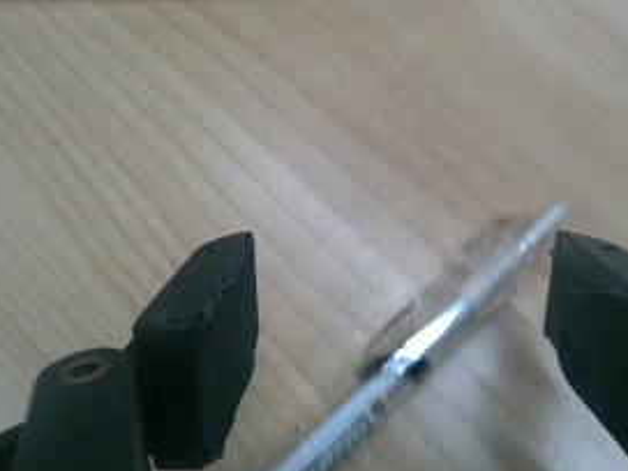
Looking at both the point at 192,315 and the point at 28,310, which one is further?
the point at 28,310

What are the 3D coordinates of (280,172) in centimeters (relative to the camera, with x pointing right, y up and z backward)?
(-0.9, 1.8, -14.2)

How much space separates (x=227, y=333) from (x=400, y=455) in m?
0.05

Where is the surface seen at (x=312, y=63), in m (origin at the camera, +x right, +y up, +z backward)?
(0.000, 0.054, -0.159)

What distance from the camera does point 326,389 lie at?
0.374ft

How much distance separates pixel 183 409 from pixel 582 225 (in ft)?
0.35

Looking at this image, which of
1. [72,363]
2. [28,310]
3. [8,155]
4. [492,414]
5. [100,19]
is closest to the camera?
[72,363]

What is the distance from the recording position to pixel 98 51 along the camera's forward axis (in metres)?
0.17

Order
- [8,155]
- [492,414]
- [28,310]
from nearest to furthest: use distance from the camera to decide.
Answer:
[492,414] → [28,310] → [8,155]

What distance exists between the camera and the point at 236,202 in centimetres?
13.9

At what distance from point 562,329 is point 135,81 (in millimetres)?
142

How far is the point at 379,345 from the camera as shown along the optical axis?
11.7 centimetres

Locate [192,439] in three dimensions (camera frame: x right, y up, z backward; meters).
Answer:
(-0.016, -0.028, -0.069)

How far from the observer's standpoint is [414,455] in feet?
0.35

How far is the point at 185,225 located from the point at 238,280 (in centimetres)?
5.9

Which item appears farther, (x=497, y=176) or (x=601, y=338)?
(x=497, y=176)

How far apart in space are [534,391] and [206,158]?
105mm

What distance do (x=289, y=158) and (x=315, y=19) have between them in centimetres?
5.6

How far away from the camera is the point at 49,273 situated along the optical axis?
0.14 m

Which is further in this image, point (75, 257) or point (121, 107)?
point (121, 107)

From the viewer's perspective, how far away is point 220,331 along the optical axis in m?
0.07

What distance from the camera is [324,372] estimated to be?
0.380ft

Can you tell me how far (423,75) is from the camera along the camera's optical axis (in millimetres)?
152
